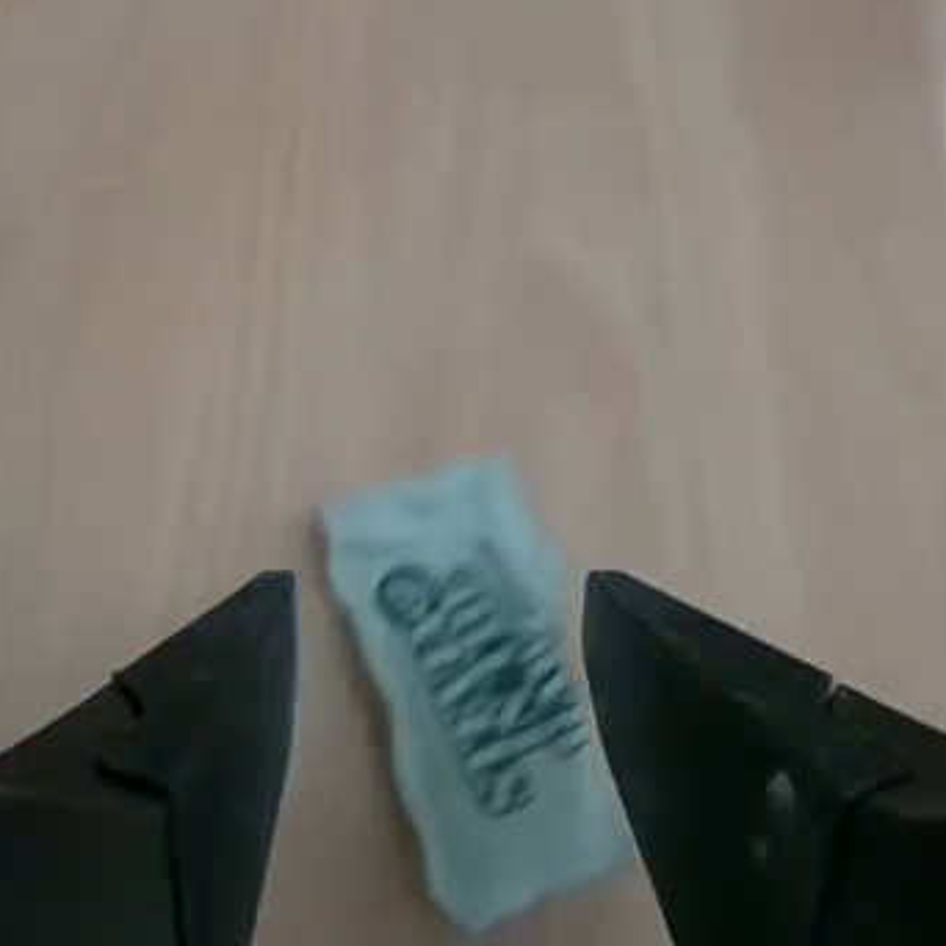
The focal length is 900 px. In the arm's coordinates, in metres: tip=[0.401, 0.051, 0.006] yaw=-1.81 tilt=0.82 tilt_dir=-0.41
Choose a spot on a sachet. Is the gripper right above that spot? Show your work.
Sachet: at (477, 681)
Spot straight below the gripper: (415, 627)
Error right in the image ≈ 0.008 m
Error up in the image ≈ -0.006 m
Image right, in the arm's axes = (cos(yaw), sin(yaw)) = (cos(-1.81), sin(-1.81)) = (-0.237, -0.972)
Image up, in the arm's axes = (-sin(yaw), cos(yaw)) = (0.972, -0.237)
Move = error right × image right + error up × image up = 0.008 × (-0.237, -0.972) + (-0.006) × (0.972, -0.237) = (-0.008, -0.006) m
New position = tip + move = (0.401, 0.051) + (-0.008, -0.006) = (0.393, 0.045) m
Length of the move = √((-0.008)² + (-0.006)²) = 0.010 m
Lined up (within 0.02 m)? 0.010 < 0.02, so yes
